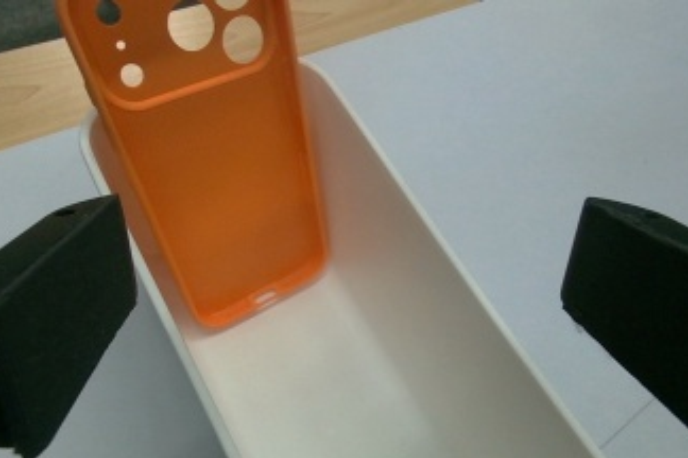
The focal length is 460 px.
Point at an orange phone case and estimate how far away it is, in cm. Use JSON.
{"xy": [198, 104], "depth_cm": 17.1}
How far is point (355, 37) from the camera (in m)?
0.368
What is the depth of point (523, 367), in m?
0.150
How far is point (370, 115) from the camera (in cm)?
30.5
